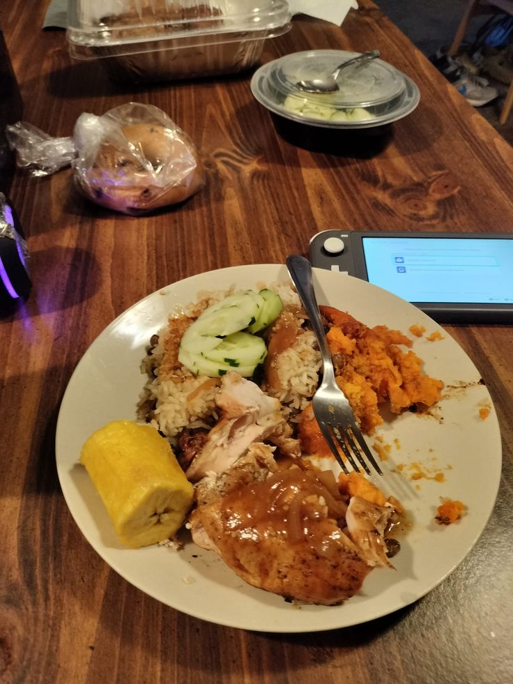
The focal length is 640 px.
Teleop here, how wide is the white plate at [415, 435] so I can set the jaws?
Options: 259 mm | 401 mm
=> 259 mm
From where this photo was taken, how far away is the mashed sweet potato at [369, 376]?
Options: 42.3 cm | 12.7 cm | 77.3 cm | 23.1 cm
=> 42.3 cm
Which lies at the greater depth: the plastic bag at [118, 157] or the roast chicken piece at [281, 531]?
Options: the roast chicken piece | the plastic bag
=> the plastic bag
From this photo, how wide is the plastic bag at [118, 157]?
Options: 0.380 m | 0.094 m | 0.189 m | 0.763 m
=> 0.094 m
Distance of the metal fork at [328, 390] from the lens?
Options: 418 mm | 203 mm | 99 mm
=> 418 mm
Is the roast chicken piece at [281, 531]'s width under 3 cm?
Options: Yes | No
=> No
